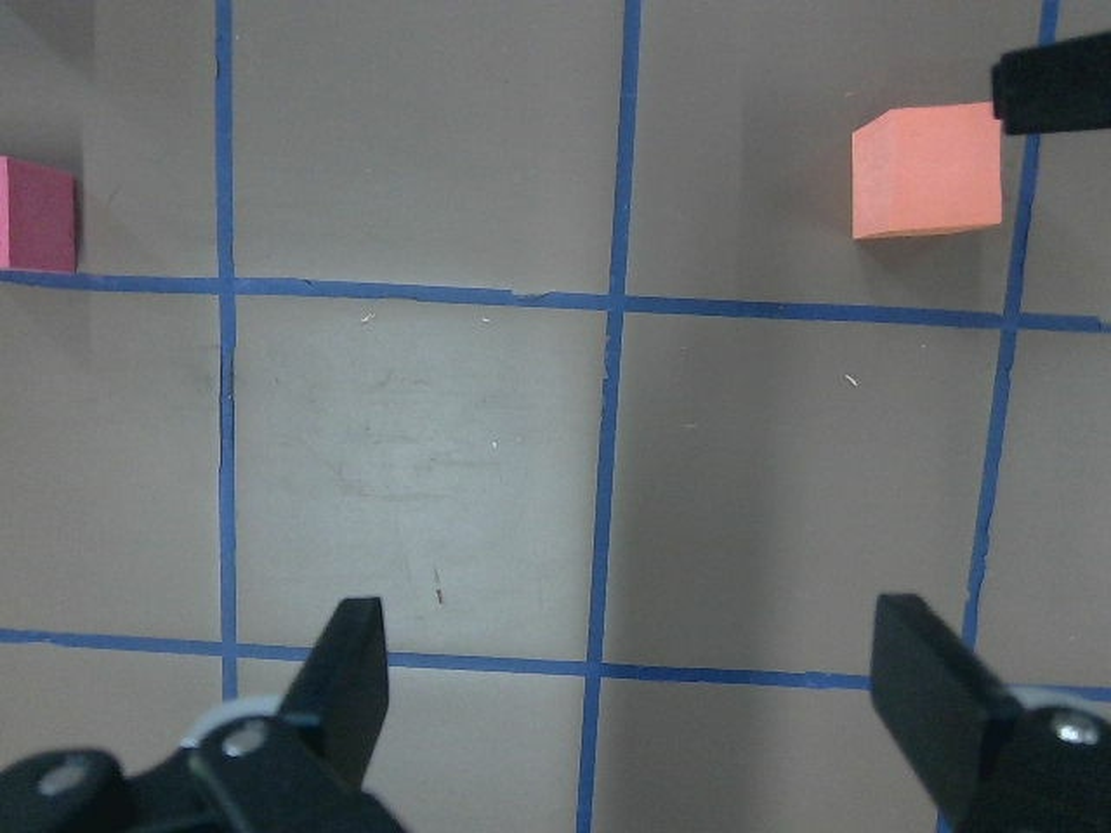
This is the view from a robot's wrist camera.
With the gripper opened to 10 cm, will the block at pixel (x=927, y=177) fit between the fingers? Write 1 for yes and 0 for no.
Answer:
1
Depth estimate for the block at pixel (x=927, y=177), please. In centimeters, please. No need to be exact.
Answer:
42 cm.
